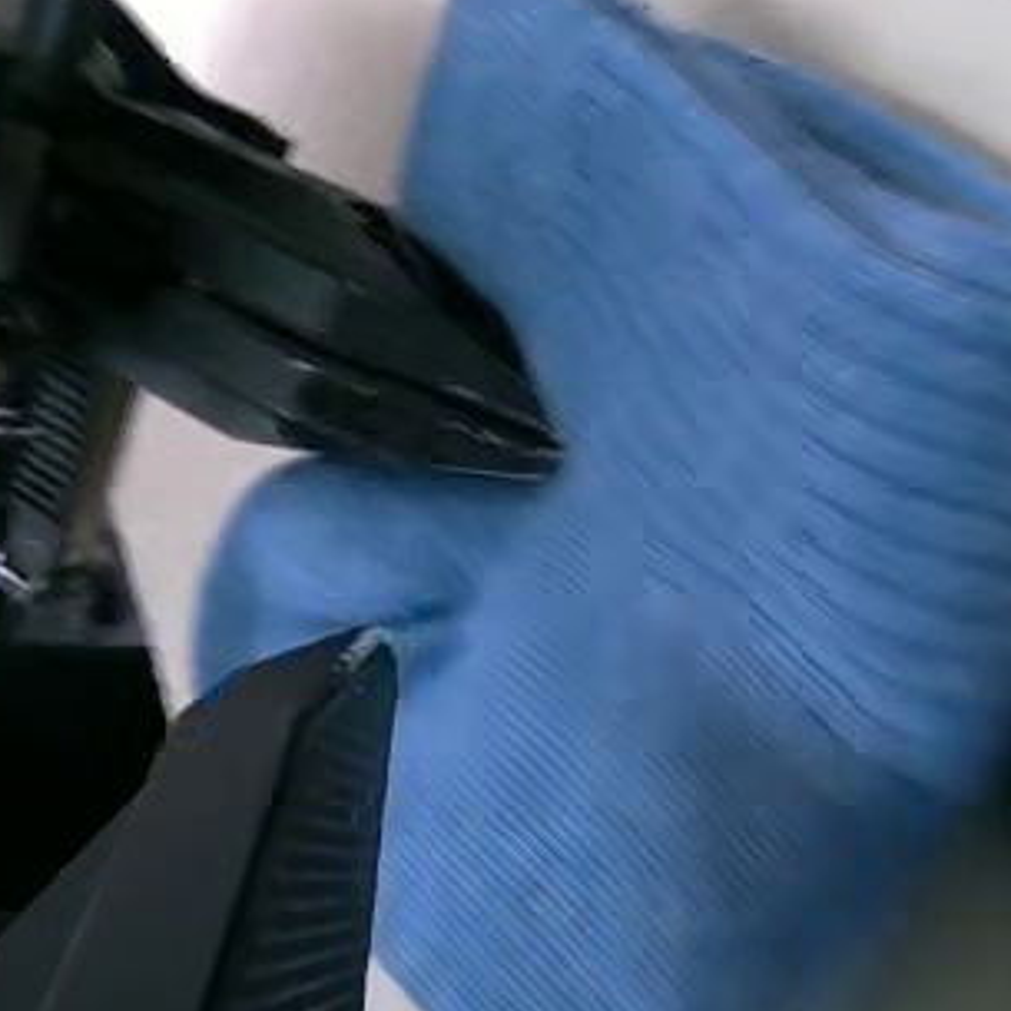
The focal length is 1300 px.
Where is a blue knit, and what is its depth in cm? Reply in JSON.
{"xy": [866, 389], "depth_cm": 8.7}
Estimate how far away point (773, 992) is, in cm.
9.9
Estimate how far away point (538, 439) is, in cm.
13.9
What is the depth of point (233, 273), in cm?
14.8
